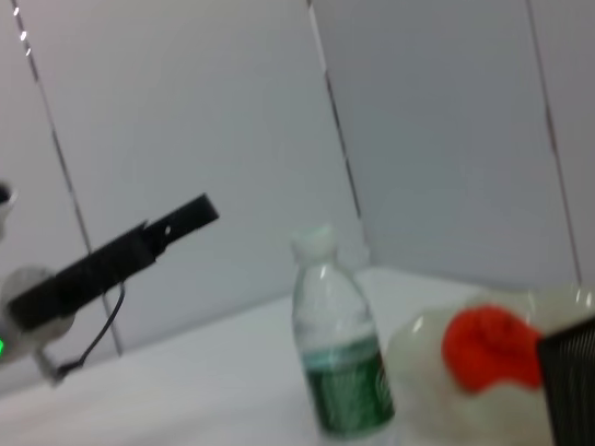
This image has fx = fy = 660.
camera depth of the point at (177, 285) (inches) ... 36.8
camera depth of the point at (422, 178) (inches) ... 34.6
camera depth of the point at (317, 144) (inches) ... 39.6
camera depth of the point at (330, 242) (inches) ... 18.3
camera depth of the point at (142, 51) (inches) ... 35.1
